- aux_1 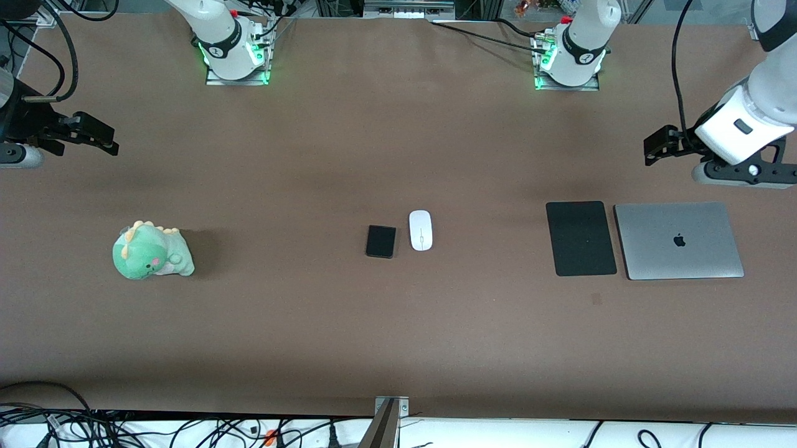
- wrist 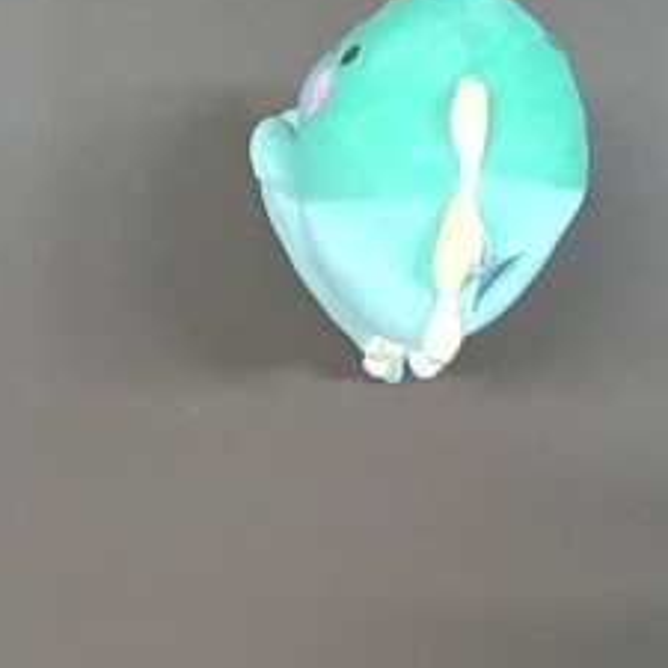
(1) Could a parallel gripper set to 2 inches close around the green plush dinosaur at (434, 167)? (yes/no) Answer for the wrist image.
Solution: No.
